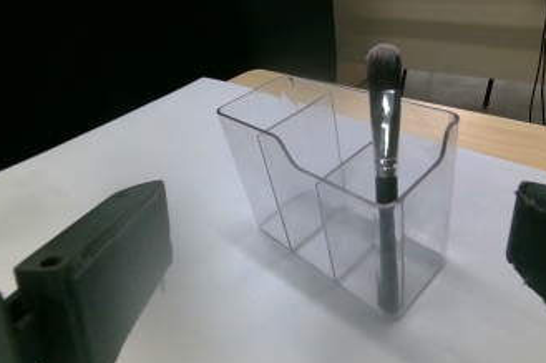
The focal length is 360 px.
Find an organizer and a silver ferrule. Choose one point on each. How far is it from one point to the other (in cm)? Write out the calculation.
Organizer: at (296, 125), depth ≈ 21.1 cm
Silver ferrule: at (384, 98), depth ≈ 18.7 cm
Difference across the image ≈ 4.8 cm
Depth difference = 21.1 - 18.7 = 2.4 cm
Total distance = √(difference across the image² + depth difference²) = √(4.8² + 2.4²) = 5.4 cm
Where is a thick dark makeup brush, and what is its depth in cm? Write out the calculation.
Location: (384, 63)
Opposite edges: (384, 43), (384, 310)
Size in the image = 310 - 43 = 267 px
Real size ≈ 14.1 cm
Distance = focal length × real size / size in the image = 360 × 14.1 / 267 = 19.0 cm
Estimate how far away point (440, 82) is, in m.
1.927
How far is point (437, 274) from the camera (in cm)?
21.5
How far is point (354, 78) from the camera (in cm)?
174.3
